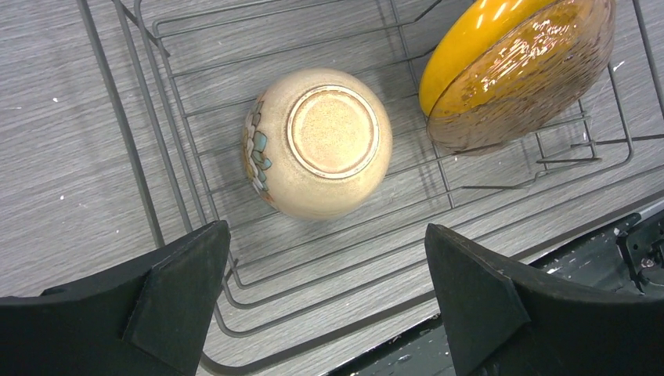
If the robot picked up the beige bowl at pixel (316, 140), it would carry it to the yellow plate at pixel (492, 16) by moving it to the right in the frame.
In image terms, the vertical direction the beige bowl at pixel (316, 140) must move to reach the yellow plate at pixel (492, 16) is up.
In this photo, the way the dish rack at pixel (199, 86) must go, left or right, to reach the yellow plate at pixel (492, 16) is right.
